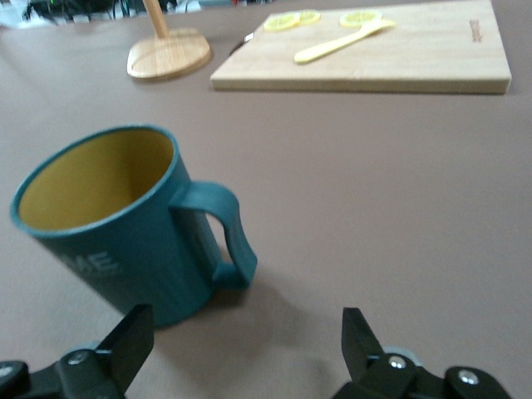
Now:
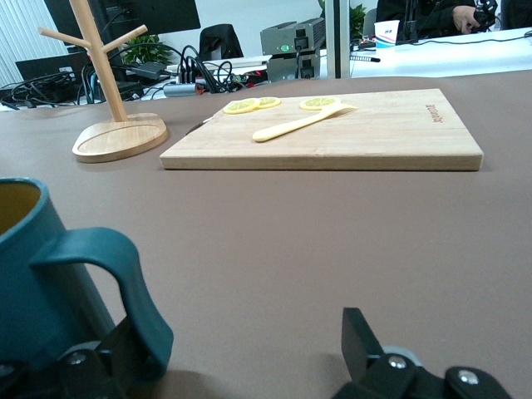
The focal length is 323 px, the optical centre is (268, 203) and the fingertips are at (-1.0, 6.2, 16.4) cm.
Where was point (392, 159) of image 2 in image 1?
[424, 83]
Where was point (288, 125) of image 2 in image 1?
[328, 46]
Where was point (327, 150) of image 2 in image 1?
[363, 72]
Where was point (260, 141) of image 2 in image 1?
[301, 63]
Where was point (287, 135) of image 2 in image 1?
[327, 56]
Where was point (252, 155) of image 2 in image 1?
[294, 77]
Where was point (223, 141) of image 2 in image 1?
[266, 62]
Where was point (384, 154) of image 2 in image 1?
[417, 78]
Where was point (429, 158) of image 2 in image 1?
[459, 82]
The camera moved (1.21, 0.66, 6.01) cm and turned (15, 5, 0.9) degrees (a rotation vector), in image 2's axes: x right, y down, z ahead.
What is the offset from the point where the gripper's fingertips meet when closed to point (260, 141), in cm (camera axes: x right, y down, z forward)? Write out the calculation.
Same point in image 1: (301, 63)
Lens distortion: small
Without the rotation = (301, 63) rotated by (-15, -5, -0.9) degrees = (270, 155)
Disparity in y = 155 - 141 = 14 px
Pixels from centre = 155 - 203 = -48 px
Depth = (focal length × move down - pixels from centre × move ahead) / disparity = (323 × 0.66 - (-48) × 6.01) / 14 = (213.18 - (-288.48)) / 14 = 501.66 / 14 = 35.8 cm
Right of the camera = (x - centre x) × depth / focal length = (260 - 268) × 35.8 / 323 = -0.9 cm
Down from the camera = (y - centre y) × depth / focal length = (141 - 203) × 35.8 / 323 = -6.9 cm
From the fingertips = (right, down, depth) - fingertips = (-0.9, -6.9, 35.8) - (-1.0, 6.2, 16.4) = (0.1, -13.1, 19.4) cm
Between the fingers? no
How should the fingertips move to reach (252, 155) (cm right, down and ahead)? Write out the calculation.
Same point in image 1: (294, 77)
Lens distortion: small
Without the rotation = (294, 77) rotated by (-15, -5, -0.9) degrees = (264, 167)
Disparity in x = 264 - 252 = 12 px
Pixels from centre = 264 - 268 = -4 px
Depth = (focal length × move right - pixels from centre × move ahead) / disparity = (323 × 1.21 - (-4) × 6.01) / 12 = (390.83 - (-24.04)) / 12 = 414.87 / 12 = 34.6 cm
Right of the camera = (x - centre x) × depth / focal length = (252 - 268) × 34.6 / 323 = -1.7 cm
Down from the camera = (y - centre y) × depth / focal length = (155 - 203) × 34.6 / 323 = -5.1 cm
From the fingertips = (right, down, depth) - fingertips = (-1.7, -5.1, 34.6) - (-1.0, 6.2, 16.4) = (-0.7, -11.3, 18.2) cm
Between the fingers? no
